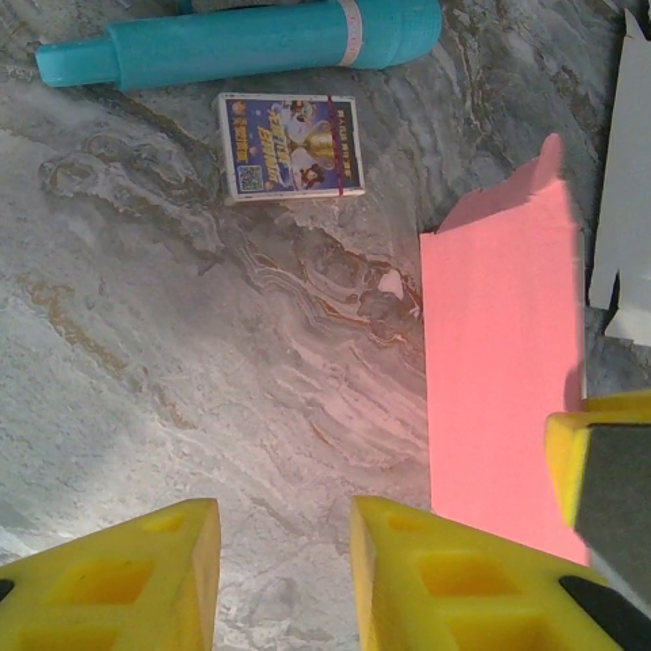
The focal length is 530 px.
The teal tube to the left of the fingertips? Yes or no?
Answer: yes
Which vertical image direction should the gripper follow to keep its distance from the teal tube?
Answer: down
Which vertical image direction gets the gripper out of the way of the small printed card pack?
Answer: down
